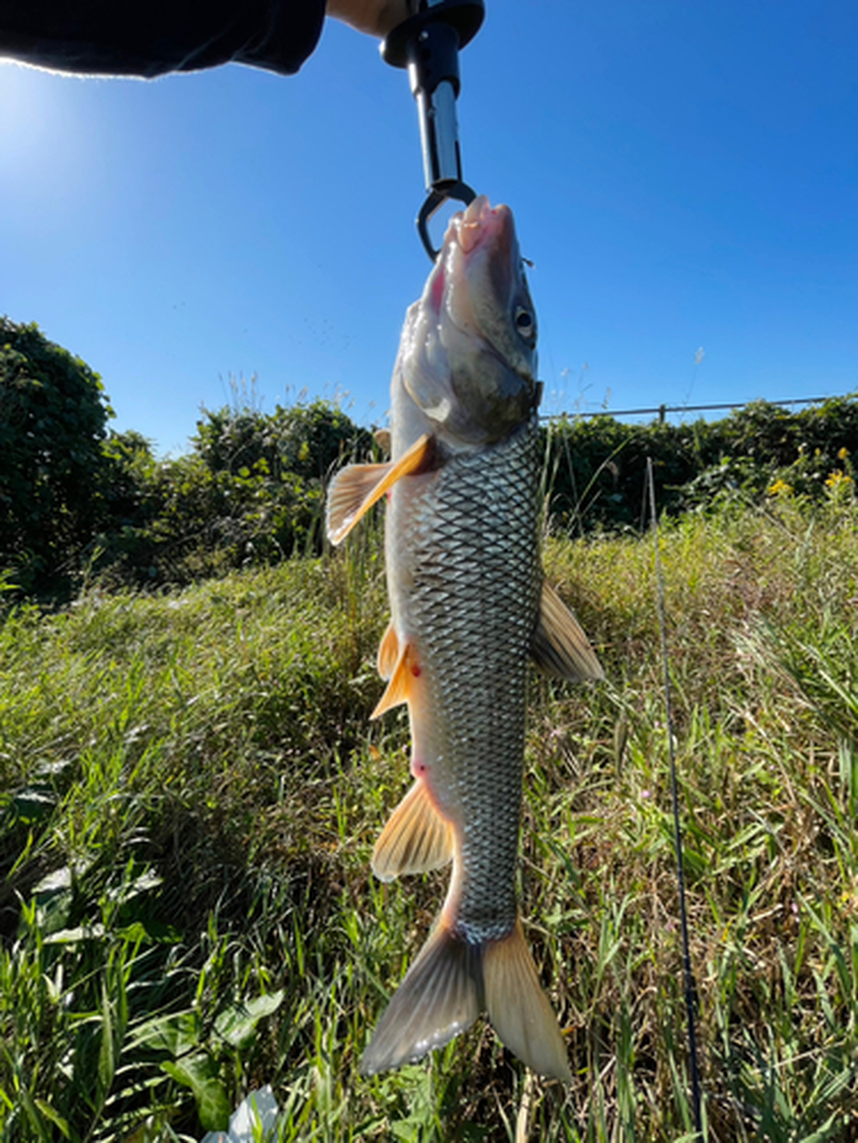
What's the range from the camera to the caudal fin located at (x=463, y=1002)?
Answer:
About 39.1 centimeters
